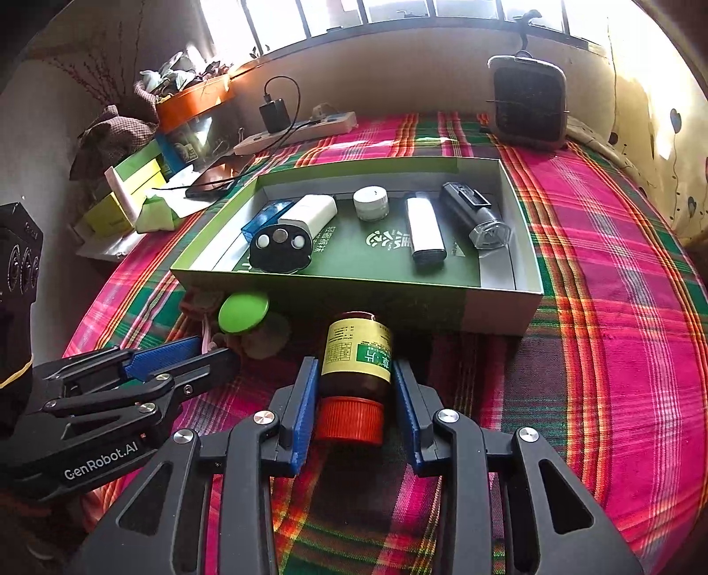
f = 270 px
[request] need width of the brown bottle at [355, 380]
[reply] That'd be about 0.028 m.
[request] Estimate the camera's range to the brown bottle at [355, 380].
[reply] 0.101 m.
